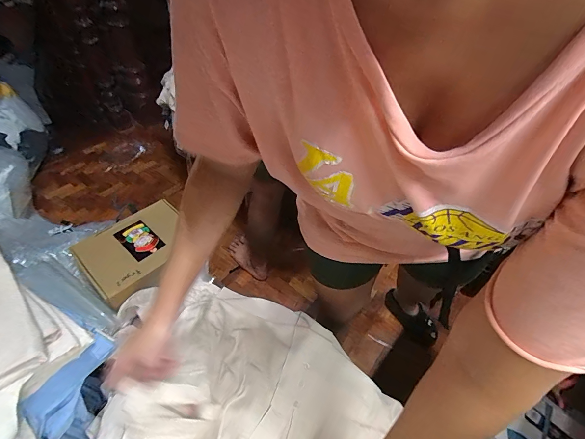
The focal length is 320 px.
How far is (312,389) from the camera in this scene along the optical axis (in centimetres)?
58.8

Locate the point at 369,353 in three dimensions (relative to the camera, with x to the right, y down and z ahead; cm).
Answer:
(29.8, 51.5, 121.3)

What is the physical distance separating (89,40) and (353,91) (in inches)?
87.32

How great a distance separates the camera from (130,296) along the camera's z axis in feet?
2.498

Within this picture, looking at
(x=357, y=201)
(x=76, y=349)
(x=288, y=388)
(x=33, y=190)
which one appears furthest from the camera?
(x=33, y=190)

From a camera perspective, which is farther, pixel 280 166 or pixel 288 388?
pixel 288 388

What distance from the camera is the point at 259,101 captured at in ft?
0.815

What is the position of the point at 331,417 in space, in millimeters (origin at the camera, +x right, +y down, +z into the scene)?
(71, 364, 579)

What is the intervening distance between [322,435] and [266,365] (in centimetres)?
15.4

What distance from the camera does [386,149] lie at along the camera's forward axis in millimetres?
211

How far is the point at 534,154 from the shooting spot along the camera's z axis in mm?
166

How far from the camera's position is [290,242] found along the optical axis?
151.3 centimetres

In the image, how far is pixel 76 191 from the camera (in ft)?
5.754

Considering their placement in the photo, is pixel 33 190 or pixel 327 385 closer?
pixel 327 385

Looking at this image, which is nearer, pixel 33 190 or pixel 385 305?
pixel 385 305

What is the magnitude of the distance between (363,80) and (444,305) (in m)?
0.449

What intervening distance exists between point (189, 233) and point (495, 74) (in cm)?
36.6

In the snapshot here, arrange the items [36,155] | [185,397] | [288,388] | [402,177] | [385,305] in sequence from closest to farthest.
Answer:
1. [402,177]
2. [185,397]
3. [288,388]
4. [385,305]
5. [36,155]

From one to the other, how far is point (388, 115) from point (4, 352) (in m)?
0.474

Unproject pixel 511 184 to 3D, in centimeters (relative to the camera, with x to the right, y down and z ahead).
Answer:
(12.8, -2.0, 18.4)

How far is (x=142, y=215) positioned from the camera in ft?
2.940

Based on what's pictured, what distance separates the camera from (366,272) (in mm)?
678

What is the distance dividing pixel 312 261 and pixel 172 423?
107.2 centimetres
